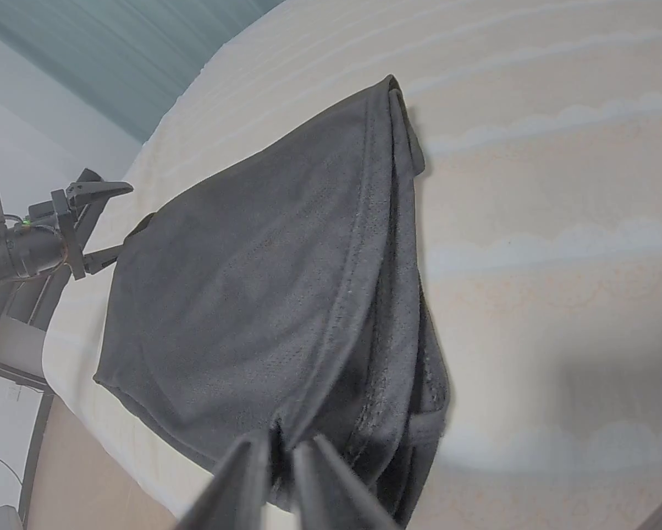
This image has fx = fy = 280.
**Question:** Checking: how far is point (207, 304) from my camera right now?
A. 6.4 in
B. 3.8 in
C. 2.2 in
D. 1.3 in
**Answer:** A

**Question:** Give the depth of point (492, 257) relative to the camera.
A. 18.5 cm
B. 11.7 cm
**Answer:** B

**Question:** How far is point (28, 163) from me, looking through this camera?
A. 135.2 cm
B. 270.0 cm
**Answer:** A

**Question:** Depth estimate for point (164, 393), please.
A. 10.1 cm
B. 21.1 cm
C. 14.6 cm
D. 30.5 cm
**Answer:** C

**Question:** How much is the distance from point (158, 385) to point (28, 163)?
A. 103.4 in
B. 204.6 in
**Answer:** A

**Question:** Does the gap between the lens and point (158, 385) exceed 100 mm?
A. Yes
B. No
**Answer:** A

